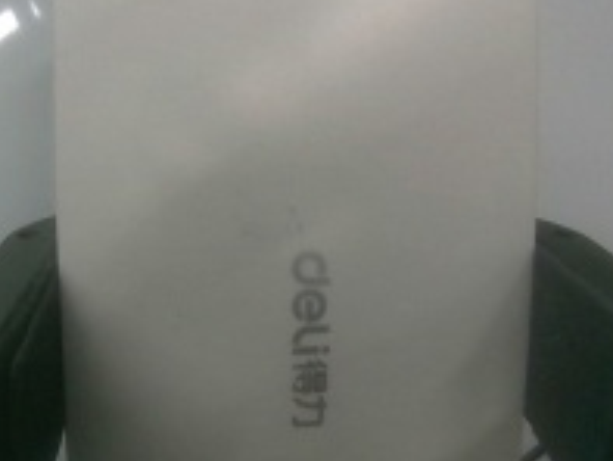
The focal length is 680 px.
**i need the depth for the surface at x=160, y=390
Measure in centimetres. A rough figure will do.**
9

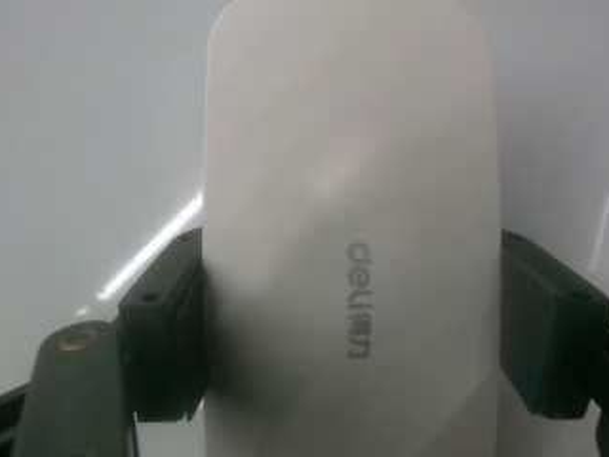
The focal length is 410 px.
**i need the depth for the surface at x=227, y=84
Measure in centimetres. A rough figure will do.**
9

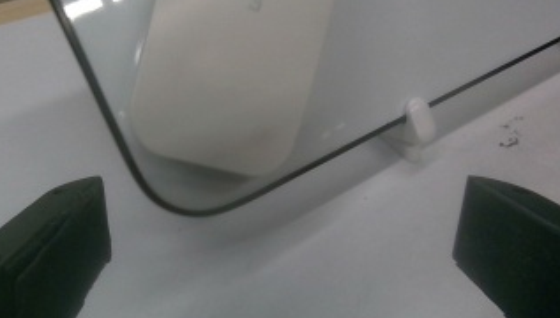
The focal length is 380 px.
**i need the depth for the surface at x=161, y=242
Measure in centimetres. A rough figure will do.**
18

